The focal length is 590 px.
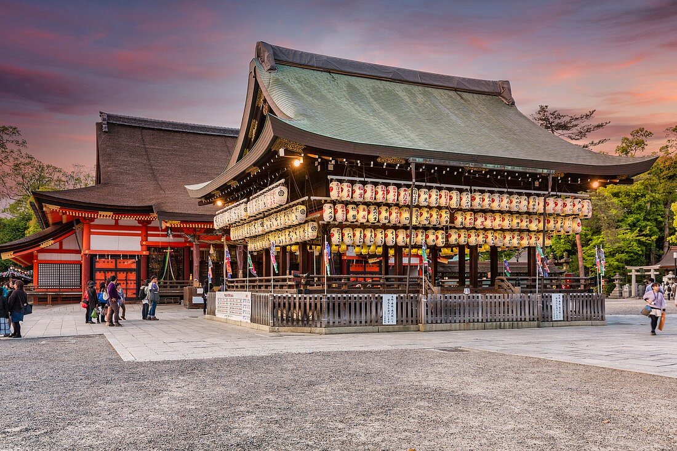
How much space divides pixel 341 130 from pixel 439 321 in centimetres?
600

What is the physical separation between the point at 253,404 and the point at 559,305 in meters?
14.0

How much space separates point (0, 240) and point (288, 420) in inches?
2361

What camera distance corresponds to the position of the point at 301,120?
1642cm

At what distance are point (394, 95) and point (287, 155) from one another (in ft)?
25.4

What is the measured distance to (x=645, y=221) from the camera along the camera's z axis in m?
50.2

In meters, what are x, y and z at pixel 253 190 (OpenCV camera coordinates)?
(-3.16, -1.31, 22.06)

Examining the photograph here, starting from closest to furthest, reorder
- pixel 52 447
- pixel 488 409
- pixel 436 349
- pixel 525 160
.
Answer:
pixel 52 447 < pixel 488 409 < pixel 436 349 < pixel 525 160

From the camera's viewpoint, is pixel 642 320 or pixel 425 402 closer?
pixel 425 402

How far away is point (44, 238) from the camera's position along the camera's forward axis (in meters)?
32.4

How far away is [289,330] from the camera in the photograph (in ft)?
50.9

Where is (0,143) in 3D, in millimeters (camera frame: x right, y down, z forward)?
(-30409, -7429, 53156)

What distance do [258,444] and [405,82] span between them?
2005cm

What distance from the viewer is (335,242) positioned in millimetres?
16766

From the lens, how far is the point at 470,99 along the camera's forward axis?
24.0 m

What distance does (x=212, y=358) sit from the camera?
10406 millimetres

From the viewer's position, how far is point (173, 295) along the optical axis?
31.5m

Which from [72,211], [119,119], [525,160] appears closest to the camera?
[525,160]

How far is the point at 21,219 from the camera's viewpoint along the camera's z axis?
58.5 meters

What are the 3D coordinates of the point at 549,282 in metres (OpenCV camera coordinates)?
(6.83, 1.86, 19.12)

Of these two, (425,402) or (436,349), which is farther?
(436,349)

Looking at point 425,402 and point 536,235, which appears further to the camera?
point 536,235

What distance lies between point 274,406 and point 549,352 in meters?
6.43
